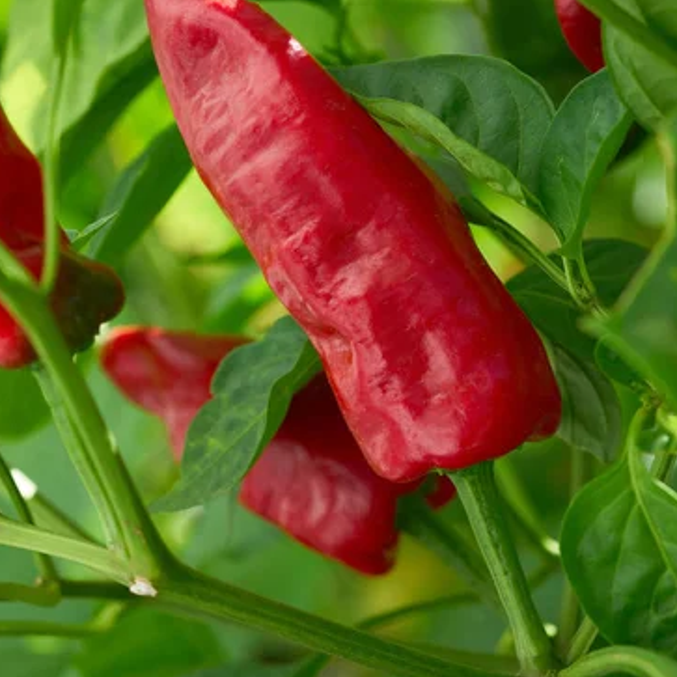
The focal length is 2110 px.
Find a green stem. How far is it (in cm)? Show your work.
Pixel: (504, 566)
Edges: (469, 467), (541, 676)
Size in pixels = √((541 − 469)² + (676 − 467)²) = 221 px
Physical size ≈ 4.5 cm
Depth = focal length × physical size / size in pixels = 2110 × 4.5 / 221 = 43.0 cm
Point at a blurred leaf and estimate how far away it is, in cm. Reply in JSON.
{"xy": [653, 571], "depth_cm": 39.7}
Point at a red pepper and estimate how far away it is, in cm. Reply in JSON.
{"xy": [349, 239], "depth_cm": 42.2}
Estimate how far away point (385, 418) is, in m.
0.429
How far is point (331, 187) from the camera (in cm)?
41.7
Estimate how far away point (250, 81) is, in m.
0.420
